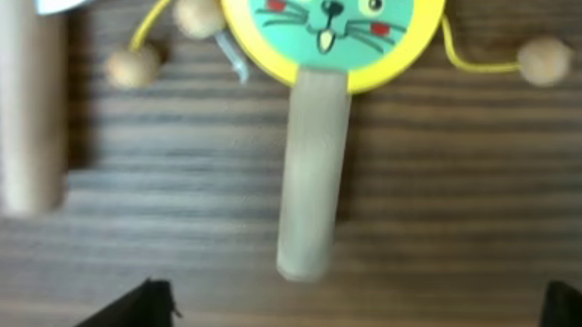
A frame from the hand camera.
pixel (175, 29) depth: 4.9 in
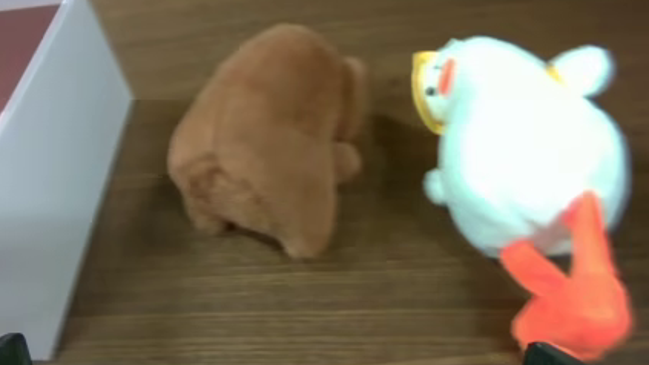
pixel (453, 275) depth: 9.6 in
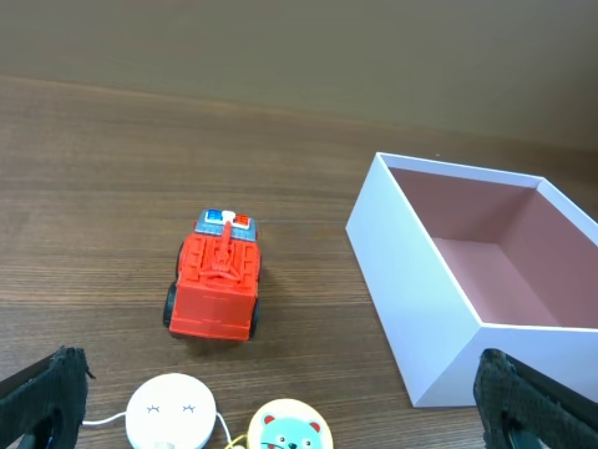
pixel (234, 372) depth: 10.4 in
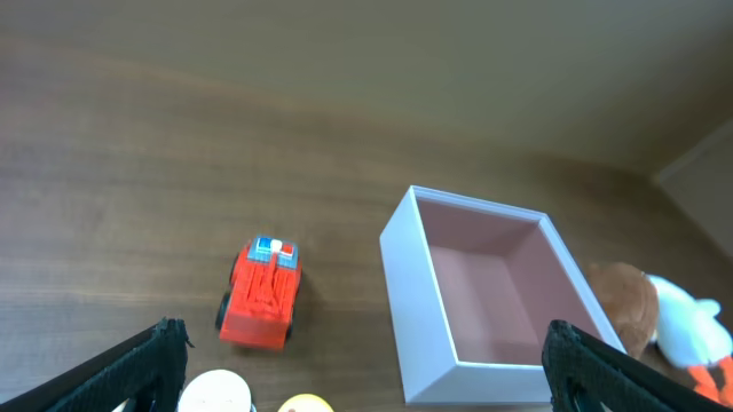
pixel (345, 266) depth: 16.1 in
